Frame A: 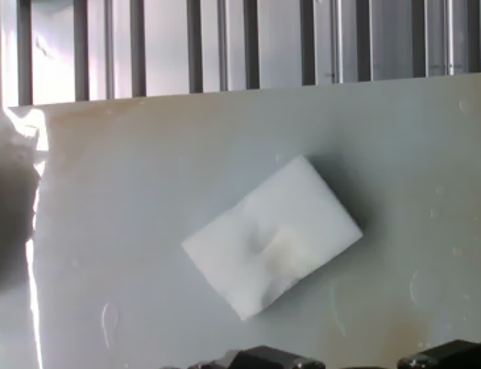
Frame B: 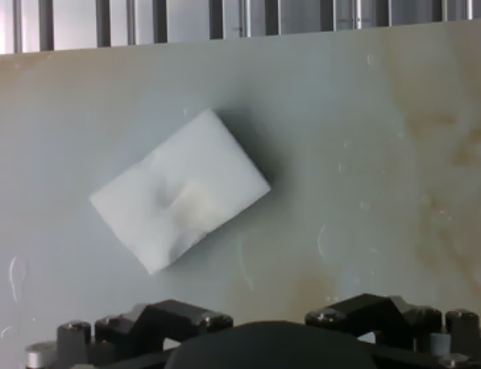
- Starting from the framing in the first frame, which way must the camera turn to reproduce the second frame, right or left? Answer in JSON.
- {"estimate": "right"}
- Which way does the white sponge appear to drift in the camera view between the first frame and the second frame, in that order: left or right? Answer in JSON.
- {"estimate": "left"}
